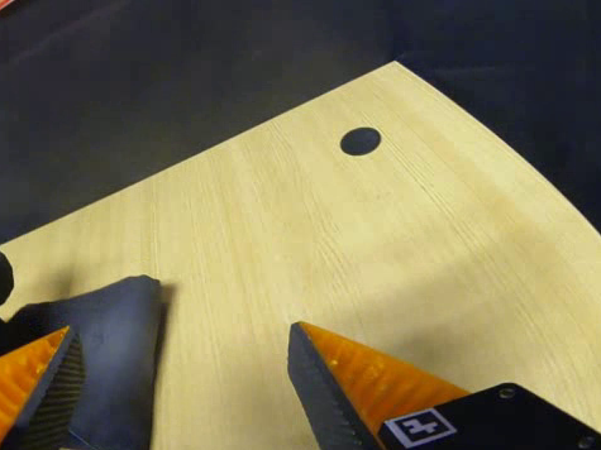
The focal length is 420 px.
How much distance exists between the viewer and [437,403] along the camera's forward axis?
0.105 metres

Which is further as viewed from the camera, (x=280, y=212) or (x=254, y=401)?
(x=280, y=212)

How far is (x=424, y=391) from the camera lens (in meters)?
0.112

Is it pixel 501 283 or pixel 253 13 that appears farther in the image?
pixel 253 13

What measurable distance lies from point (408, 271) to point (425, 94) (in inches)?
11.56

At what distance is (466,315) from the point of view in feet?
1.072

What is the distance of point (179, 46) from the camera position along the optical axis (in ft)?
1.516

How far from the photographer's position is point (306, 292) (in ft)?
1.307

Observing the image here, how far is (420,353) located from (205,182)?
0.400m

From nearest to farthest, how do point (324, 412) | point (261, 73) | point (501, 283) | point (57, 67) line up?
point (324, 412), point (501, 283), point (57, 67), point (261, 73)

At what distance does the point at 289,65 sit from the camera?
535 millimetres

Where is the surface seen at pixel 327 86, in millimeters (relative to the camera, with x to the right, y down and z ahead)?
(49, -233, 585)

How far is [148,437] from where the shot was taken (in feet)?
1.062

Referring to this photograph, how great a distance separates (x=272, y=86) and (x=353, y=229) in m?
0.281

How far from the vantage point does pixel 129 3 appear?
390 mm

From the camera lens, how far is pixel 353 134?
52.1 centimetres

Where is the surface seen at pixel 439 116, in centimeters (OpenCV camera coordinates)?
(18.7, -14.5, 48.7)

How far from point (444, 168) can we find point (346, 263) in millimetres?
163

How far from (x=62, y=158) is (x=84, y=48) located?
0.733ft

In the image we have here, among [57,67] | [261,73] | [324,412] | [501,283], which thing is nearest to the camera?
[324,412]

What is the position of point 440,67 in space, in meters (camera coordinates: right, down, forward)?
(0.236, -0.257, 0.567)

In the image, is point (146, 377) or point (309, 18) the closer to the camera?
point (146, 377)

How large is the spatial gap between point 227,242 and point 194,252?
0.046 metres
